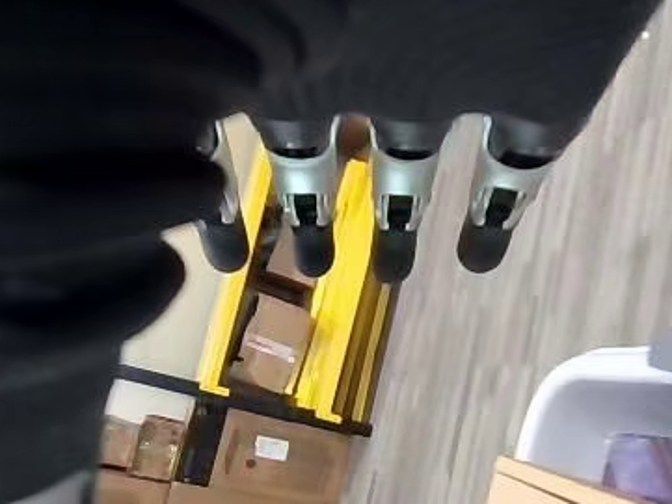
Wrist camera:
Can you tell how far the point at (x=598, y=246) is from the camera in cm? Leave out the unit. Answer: 111.2
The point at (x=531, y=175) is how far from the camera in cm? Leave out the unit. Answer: 14.8
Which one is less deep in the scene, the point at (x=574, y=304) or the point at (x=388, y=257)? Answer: point at (x=388, y=257)
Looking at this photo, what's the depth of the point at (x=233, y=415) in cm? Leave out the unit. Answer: 177.4
